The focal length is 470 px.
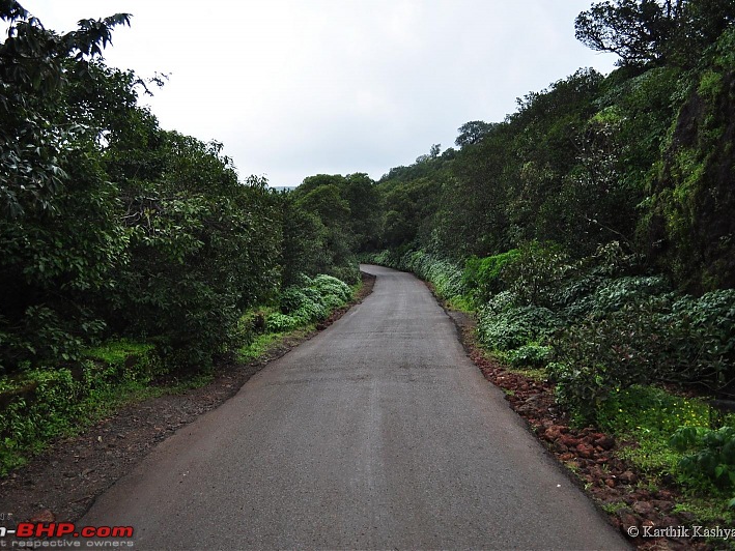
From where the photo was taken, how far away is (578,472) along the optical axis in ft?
15.4

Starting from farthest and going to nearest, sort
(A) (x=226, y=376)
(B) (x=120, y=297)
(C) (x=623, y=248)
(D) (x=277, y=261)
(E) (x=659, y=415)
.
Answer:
(D) (x=277, y=261), (C) (x=623, y=248), (A) (x=226, y=376), (B) (x=120, y=297), (E) (x=659, y=415)

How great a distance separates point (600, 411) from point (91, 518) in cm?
567

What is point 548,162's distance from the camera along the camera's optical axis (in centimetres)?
1770

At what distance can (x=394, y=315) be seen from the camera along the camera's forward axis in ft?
61.2

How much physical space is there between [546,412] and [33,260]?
6931 mm

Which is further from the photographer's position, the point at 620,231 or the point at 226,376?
the point at 620,231

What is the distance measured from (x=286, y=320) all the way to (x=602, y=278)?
8.94 m

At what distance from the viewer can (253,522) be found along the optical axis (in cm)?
380

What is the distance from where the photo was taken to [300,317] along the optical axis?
15743 mm

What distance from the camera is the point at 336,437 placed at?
224 inches

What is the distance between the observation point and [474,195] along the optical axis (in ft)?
85.1

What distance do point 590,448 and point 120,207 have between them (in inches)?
297

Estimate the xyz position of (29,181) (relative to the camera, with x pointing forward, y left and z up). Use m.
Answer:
(4.21, 3.09, 0.86)

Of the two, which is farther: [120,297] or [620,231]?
[620,231]

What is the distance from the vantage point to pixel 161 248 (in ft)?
24.7

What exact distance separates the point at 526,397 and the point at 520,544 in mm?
4080

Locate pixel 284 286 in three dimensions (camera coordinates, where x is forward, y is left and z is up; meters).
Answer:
(19.25, 3.42, -0.45)

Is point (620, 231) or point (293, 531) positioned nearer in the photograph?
point (293, 531)

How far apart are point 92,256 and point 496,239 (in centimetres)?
2132

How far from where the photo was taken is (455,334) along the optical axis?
14.0 m

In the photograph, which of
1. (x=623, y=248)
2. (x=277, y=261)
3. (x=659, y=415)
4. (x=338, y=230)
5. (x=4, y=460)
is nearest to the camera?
(x=4, y=460)

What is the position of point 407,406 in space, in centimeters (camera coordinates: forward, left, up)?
(688, -58, -191)
